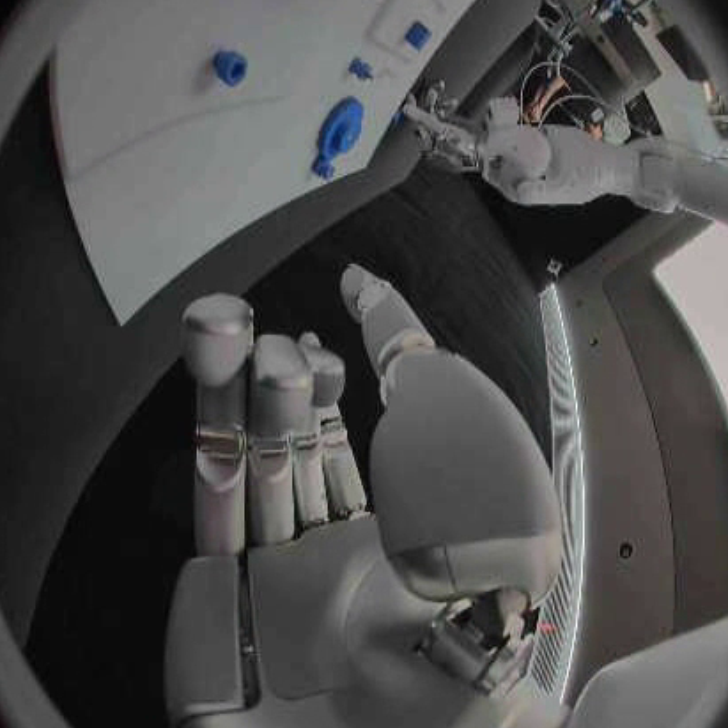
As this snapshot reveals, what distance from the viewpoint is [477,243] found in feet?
5.491

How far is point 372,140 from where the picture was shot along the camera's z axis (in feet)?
1.003

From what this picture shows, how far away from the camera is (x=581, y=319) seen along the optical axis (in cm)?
166.6

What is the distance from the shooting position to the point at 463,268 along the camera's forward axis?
1.404 metres

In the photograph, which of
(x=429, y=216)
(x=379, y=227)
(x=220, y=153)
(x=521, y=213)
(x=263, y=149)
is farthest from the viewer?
(x=521, y=213)

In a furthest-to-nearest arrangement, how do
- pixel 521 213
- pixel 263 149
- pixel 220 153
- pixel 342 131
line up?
pixel 521 213
pixel 342 131
pixel 263 149
pixel 220 153

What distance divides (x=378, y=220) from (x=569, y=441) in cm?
164.5

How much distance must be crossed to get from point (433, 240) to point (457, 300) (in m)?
0.331

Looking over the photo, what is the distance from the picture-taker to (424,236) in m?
1.279

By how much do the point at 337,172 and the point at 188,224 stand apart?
22.6 centimetres

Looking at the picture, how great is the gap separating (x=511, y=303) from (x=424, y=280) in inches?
39.87

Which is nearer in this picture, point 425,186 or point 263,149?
point 263,149

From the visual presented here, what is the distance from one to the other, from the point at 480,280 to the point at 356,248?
0.984 m

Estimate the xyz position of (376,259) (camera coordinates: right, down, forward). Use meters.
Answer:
(0.053, -0.363, 1.001)

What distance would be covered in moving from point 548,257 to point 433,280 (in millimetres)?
2101

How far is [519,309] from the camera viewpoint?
174.3cm

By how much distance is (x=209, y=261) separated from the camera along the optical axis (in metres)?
0.206

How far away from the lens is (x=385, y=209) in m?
1.166

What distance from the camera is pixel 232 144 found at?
4.98 inches

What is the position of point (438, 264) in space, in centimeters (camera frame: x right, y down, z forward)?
(41.2, -44.5, 125.6)

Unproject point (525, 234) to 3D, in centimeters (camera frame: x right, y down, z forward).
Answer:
(179.9, -118.8, 219.1)

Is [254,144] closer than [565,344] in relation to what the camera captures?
Yes

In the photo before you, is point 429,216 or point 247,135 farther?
point 429,216
